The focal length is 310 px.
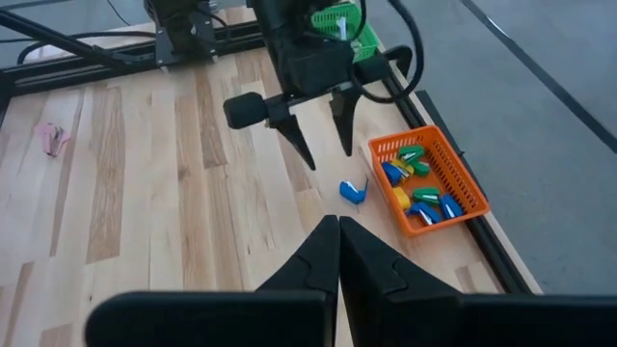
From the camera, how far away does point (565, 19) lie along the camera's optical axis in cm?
210.7

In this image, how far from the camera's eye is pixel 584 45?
1953 millimetres

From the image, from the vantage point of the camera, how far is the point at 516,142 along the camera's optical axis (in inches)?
62.14

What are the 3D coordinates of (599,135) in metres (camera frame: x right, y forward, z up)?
(1.474, 1.578, 0.201)

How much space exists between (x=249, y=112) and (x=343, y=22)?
0.440 meters

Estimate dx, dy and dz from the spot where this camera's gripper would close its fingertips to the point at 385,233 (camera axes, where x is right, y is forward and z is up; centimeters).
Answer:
(9.8, 33.7, -6.5)

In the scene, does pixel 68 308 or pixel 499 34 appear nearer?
pixel 68 308

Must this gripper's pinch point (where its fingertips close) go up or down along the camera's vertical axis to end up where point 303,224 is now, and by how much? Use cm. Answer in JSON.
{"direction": "down", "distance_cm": 5.3}

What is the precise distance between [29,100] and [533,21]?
8.906ft

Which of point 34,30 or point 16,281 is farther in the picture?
point 34,30

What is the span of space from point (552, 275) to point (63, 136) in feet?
5.329

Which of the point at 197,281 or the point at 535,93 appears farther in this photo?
the point at 535,93

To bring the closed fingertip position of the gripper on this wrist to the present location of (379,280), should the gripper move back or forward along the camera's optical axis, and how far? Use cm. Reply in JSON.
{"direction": "back", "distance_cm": 4.5}

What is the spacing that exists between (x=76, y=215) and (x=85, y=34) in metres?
0.484

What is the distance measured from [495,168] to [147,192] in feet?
5.026

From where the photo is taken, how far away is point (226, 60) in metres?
0.668

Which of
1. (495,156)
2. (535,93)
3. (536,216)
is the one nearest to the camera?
(536,216)

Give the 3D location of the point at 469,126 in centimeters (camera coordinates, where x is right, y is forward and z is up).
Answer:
(84.9, 164.3, 25.4)

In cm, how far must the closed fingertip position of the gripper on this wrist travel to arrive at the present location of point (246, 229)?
36.8

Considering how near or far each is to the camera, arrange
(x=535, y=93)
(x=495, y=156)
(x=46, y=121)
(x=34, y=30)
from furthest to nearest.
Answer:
(x=535, y=93), (x=495, y=156), (x=46, y=121), (x=34, y=30)

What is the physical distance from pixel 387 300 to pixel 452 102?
190.7cm

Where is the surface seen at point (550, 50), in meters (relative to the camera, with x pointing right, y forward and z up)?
(1.517, 1.945, 0.780)

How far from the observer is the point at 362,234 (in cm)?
8.9

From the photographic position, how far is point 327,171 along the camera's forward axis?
50.7cm

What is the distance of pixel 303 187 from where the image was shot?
49.2 cm

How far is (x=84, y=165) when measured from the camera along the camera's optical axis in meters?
0.530

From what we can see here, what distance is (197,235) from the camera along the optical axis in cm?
45.5
